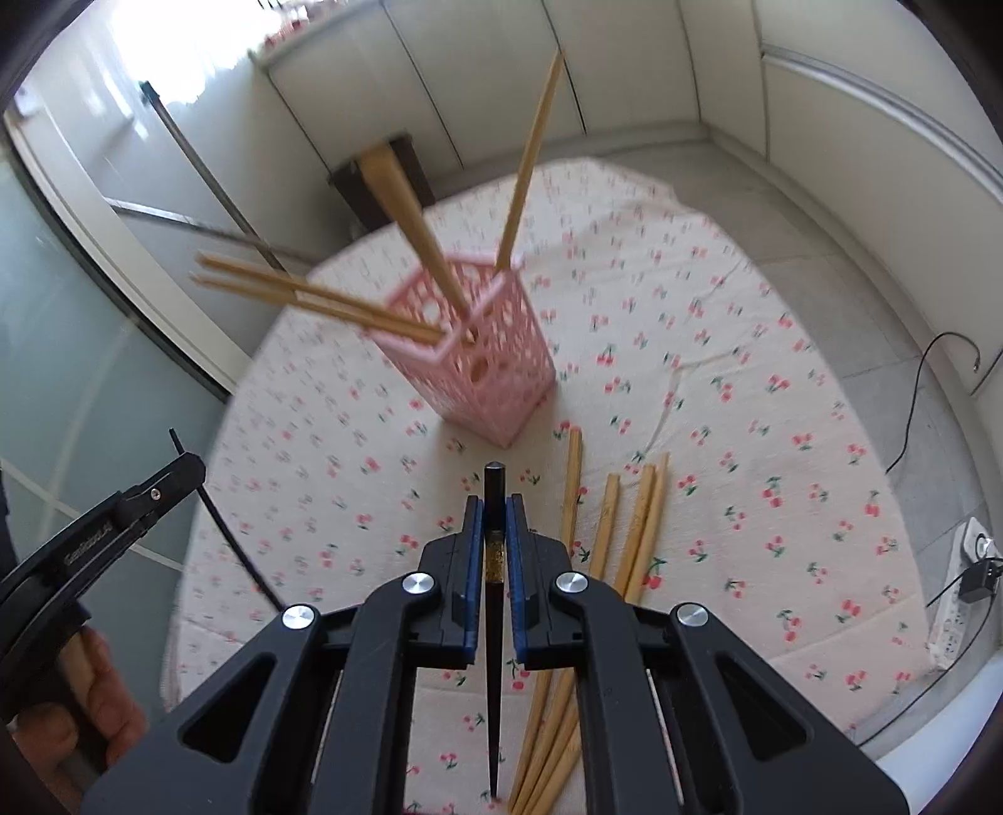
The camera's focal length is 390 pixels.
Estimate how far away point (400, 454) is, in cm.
28.5
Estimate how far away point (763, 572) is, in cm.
15.8
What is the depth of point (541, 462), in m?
0.243
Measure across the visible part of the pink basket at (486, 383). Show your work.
Physical size ≈ 12.0 cm
Opposite edges: (400, 285), (547, 390)
Size in the image = √((547 − 400)² + (390 − 285)²) = 181 px
